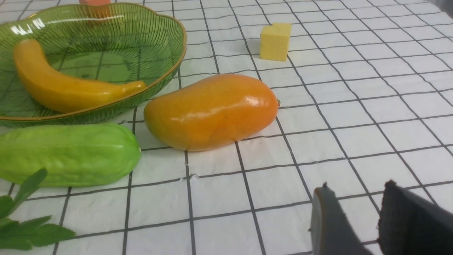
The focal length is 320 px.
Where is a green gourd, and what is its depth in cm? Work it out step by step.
Position in the image: (89, 154)
Edge pixels: (69, 125), (71, 186)
Apparent size = √((71 − 69)² + (186 − 125)²) = 61 px
Real size ≈ 4.8 cm
Distance = focal length × real size / apparent size = 320 × 4.8 / 61 = 25.2 cm
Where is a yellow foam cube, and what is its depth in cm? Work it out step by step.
Position in the image: (276, 33)
Edge pixels: (272, 59), (276, 23)
Apparent size = √((276 − 272)² + (59 − 23)²) = 36 px
Real size ≈ 4.6 cm
Distance = focal length × real size / apparent size = 320 × 4.6 / 36 = 40.9 cm
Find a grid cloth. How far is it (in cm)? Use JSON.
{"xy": [217, 202], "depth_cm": 25.4}
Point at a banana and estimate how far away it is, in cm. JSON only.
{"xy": [68, 94], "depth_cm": 31.4}
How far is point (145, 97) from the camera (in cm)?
33.1
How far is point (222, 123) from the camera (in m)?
0.273
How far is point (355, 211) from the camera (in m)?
0.249
